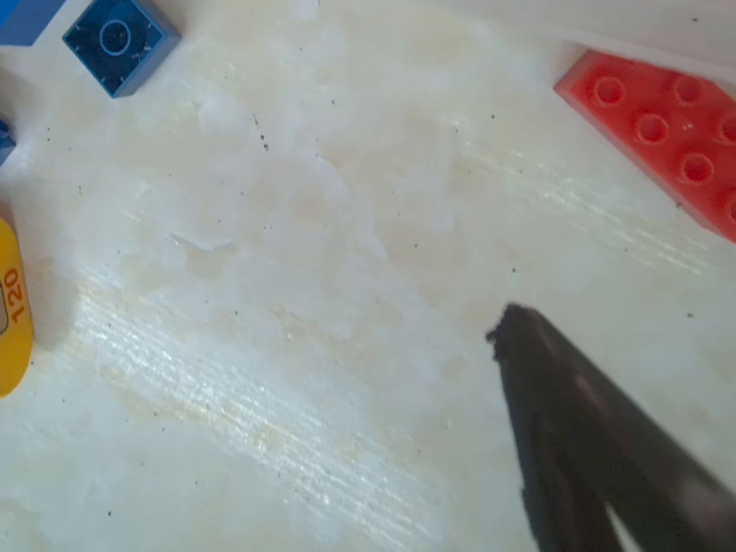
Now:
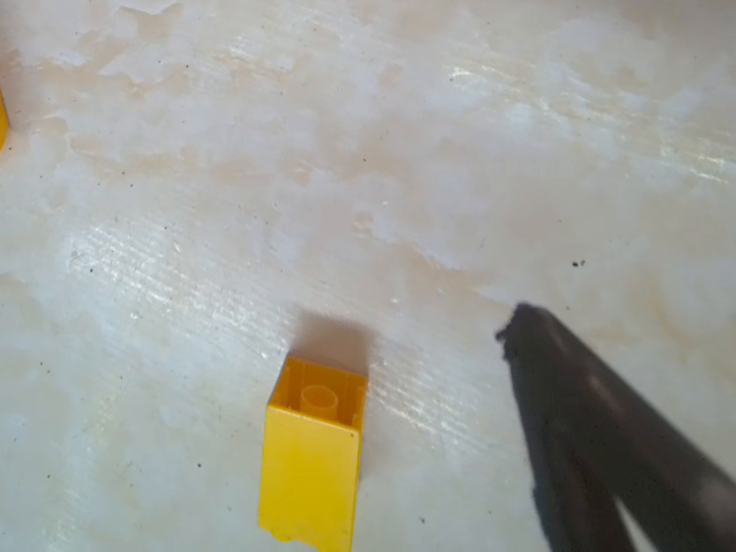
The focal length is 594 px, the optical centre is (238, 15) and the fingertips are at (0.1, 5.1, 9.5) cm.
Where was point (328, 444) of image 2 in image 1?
out of view
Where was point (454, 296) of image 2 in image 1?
out of view
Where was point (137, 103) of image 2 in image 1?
[177, 342]
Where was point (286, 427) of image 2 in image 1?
out of view
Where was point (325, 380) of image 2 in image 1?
out of view
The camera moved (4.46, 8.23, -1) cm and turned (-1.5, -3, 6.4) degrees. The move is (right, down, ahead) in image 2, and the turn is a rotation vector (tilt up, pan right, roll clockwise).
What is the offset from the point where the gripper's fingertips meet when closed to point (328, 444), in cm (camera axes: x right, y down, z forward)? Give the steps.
In image 1: out of view, so can't triangulate
Depth ~ 19.4 cm
Right of the camera ~ 2.9 cm
Down from the camera ~ 13.1 cm
From the fingertips = (right, down, depth) - fingertips = (2.9, 13.1, 19.4) - (0.1, 5.1, 9.5) = (2.8, 8.0, 9.9) cm
Between the fingers? no
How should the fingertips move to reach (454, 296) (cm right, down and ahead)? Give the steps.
In image 1: out of view, so can't triangulate
Depth ~ 21.5 cm
Right of the camera ~ 7.8 cm
Down from the camera ~ 9.5 cm
From the fingertips = (right, down, depth) - fingertips = (7.8, 9.5, 21.5) - (0.1, 5.1, 9.5) = (7.7, 4.4, 12.0) cm
Between the fingers? no
